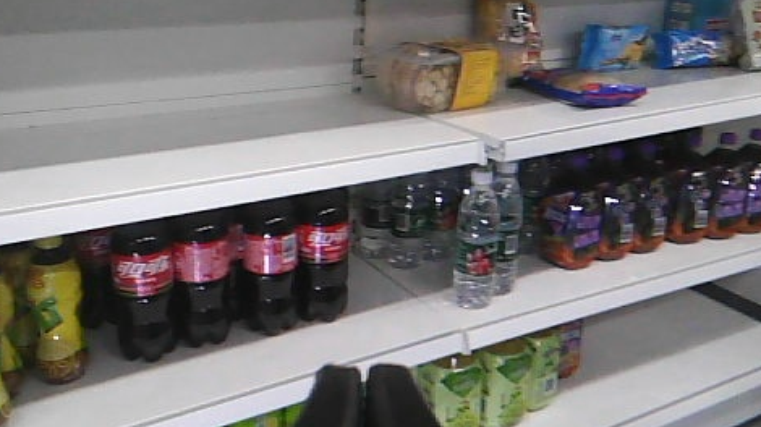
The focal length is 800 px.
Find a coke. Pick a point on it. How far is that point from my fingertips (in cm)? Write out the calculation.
Where the fingertips would meet: pixel (362, 424), depth ~ 12.0 cm
Coke: pixel (141, 248), depth ~ 103.1 cm
Forward = object depth - fingertip depth = 103.1 - 12.0 = 91.1 cm
Right of the fingertips ~ -28.3 cm
Down from the fingertips ~ 0.1 cm
Straight-line distance = sqrt(forward**2 + right**2 + down**2) = sqrt(91.1**2 + (-28.3)**2 + 0.1**2) = 95.4 cm
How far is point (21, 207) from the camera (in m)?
0.813
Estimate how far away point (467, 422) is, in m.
1.343
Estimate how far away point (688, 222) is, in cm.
151.0
